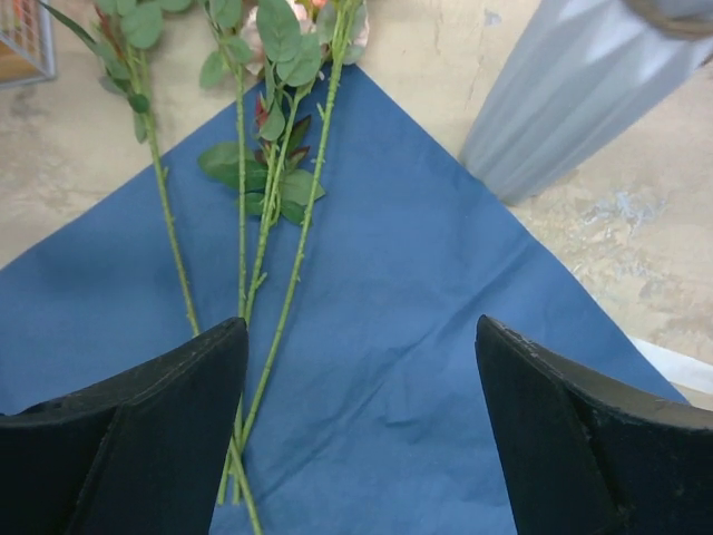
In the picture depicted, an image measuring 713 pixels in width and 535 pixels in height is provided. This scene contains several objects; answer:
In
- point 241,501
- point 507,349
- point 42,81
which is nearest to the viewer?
point 507,349

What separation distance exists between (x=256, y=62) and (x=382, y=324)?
0.796 ft

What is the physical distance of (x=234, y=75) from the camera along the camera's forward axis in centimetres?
36.2

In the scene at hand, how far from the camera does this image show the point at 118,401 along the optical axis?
0.076 m

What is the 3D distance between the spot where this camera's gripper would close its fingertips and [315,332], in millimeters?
221

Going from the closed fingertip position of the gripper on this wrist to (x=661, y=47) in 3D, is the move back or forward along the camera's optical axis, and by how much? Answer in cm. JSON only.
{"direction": "forward", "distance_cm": 2.6}

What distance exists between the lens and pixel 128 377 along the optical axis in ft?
0.301

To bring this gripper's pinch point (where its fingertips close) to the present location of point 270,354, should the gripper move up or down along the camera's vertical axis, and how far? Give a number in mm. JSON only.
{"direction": "down", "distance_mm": 47}

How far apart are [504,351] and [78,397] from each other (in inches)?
3.81

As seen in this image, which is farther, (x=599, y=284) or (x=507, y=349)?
(x=599, y=284)

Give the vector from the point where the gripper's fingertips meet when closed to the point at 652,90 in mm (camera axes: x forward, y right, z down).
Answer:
(48, 133, -102)

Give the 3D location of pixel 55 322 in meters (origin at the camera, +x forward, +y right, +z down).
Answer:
(0.361, -0.258, 0.040)

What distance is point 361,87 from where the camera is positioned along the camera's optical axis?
389mm

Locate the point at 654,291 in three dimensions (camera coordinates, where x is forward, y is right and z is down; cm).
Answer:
(37.1, 24.8, 1.5)

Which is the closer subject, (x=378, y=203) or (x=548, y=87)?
(x=548, y=87)

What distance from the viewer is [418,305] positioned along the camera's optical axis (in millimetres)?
369

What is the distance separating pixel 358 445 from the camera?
354mm

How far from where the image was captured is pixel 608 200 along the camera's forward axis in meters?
0.381

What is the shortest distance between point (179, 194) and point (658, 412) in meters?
0.382

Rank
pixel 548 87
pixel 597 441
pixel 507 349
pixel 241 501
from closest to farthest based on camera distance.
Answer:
1. pixel 597 441
2. pixel 507 349
3. pixel 548 87
4. pixel 241 501

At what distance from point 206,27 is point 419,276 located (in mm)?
298

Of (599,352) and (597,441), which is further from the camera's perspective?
(599,352)

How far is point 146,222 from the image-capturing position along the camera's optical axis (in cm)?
37.3

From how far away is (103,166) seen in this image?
0.382 metres

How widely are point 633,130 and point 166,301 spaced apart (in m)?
0.435

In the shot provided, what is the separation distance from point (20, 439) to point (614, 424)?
0.079 metres

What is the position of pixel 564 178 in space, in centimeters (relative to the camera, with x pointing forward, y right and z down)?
(38.4, 17.5, -8.4)
